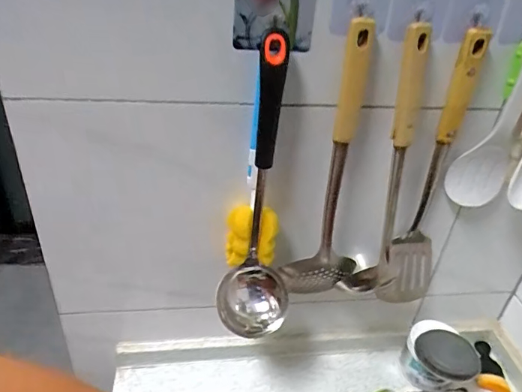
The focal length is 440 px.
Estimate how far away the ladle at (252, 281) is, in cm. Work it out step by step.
Endpoints: (266, 34), (262, 336)
Physical span ~ 31.8 cm
Apparent span = sqrt((266 - 262)**2 + (336 - 34)**2) = 302 px
Distance from the camera = focal length * physical span / apparent span = 440 * 31.8 / 302 = 46.3 cm
